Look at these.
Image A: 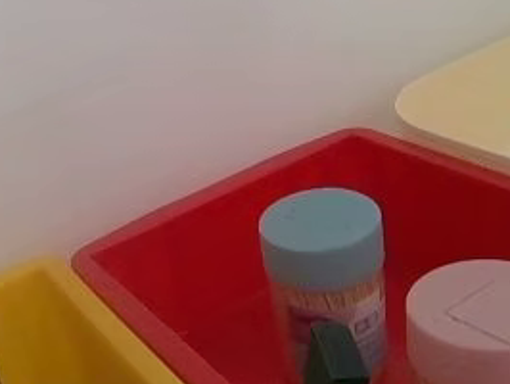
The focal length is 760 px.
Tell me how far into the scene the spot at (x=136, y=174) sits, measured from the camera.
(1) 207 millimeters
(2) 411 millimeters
2
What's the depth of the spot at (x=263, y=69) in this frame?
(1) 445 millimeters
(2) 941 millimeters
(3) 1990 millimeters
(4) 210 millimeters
1
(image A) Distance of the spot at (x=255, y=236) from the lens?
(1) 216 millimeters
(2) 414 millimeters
2
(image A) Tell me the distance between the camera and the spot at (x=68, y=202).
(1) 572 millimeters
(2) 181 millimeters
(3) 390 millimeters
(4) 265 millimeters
3
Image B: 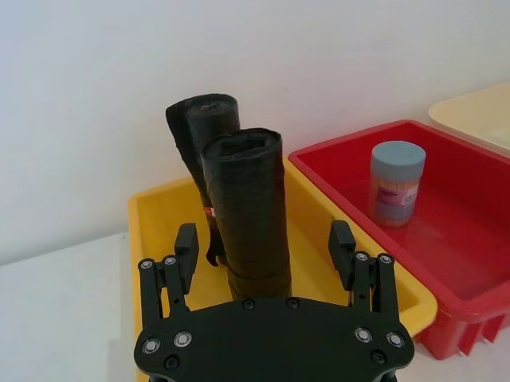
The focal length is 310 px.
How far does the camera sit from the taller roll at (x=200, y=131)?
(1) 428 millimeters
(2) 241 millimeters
2
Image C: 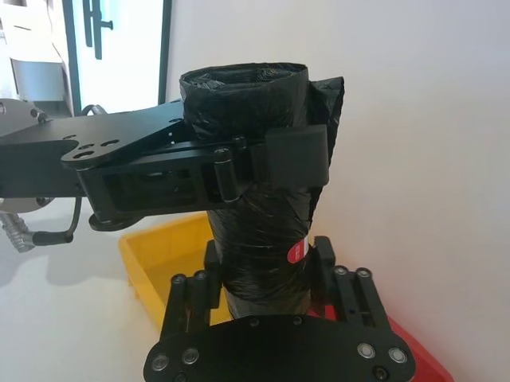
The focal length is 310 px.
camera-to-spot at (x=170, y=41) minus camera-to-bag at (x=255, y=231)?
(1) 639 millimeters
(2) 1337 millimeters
1
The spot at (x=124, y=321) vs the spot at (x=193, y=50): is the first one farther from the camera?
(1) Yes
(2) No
2
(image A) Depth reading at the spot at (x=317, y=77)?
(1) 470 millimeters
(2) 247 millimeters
1
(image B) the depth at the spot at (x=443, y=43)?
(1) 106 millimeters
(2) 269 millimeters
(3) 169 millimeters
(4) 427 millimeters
4
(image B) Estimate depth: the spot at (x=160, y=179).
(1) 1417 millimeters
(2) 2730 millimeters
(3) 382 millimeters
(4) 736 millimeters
3
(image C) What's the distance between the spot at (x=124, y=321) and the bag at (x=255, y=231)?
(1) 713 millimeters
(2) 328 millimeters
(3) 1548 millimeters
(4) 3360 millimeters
2
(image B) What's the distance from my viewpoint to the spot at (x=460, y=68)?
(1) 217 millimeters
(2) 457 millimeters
2
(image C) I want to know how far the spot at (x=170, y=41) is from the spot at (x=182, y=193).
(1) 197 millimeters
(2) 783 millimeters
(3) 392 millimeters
2
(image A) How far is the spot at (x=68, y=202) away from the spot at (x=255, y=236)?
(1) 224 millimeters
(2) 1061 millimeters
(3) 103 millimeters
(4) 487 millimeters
3
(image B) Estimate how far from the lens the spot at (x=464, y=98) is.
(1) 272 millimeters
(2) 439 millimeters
2
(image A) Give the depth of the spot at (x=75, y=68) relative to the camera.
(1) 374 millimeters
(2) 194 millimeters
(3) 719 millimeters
1
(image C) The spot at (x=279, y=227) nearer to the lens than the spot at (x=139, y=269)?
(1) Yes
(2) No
1
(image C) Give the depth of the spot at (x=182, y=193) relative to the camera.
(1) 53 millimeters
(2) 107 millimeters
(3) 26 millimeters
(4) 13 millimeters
2
